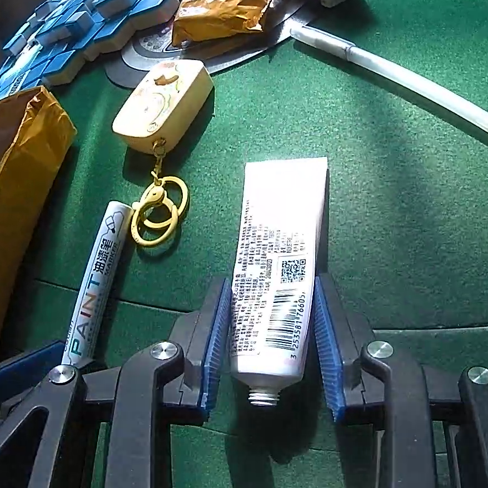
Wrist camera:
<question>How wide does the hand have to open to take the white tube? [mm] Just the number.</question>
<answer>29</answer>
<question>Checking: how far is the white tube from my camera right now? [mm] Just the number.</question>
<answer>117</answer>
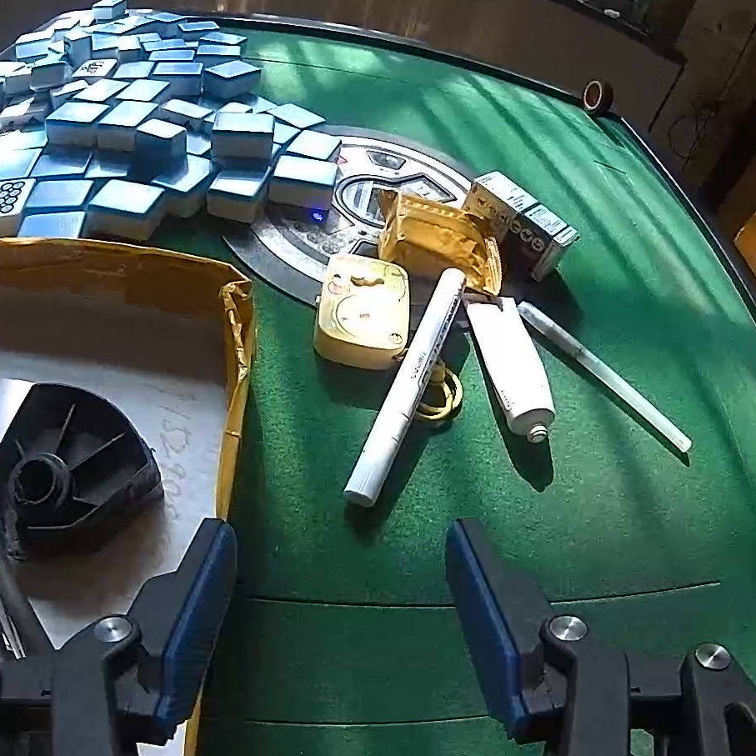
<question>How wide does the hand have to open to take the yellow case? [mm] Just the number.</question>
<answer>46</answer>
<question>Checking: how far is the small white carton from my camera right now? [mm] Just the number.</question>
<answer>307</answer>
